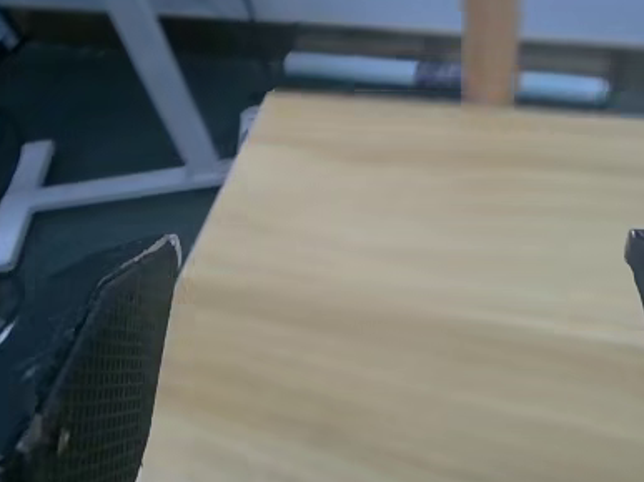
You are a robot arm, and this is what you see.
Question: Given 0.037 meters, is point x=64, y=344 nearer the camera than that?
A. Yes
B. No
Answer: B.

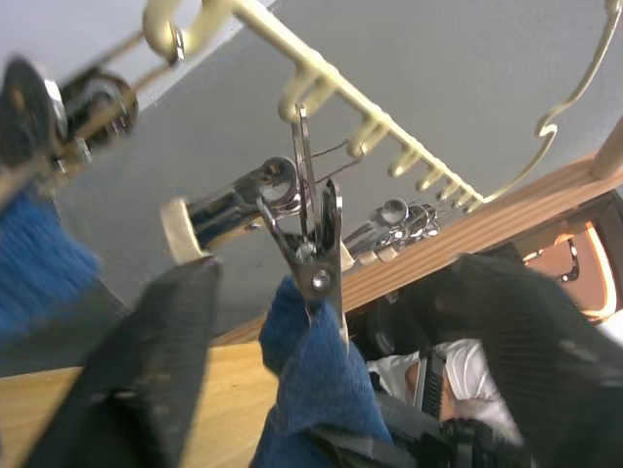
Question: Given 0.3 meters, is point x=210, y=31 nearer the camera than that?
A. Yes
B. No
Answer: A.

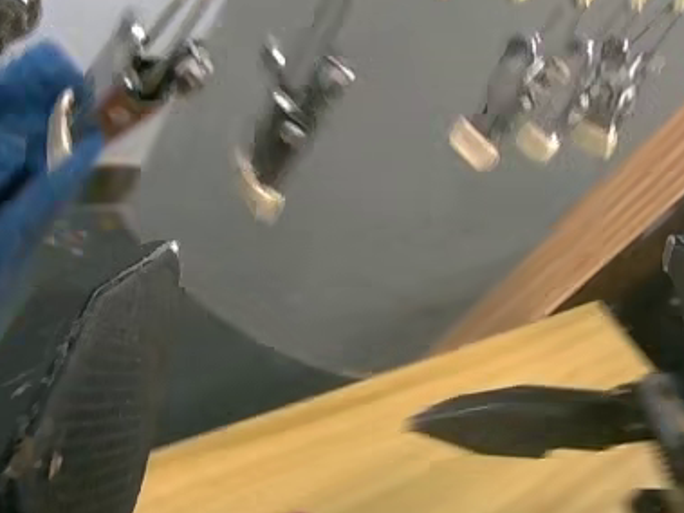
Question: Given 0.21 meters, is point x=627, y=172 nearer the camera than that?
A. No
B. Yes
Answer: A.

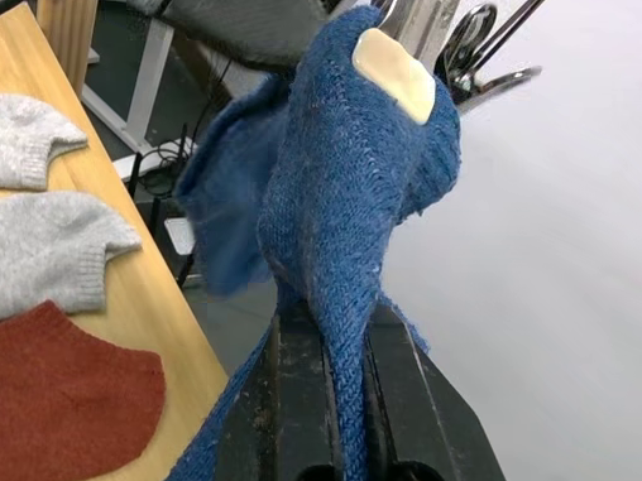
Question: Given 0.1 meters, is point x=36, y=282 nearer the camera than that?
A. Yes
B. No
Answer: B.

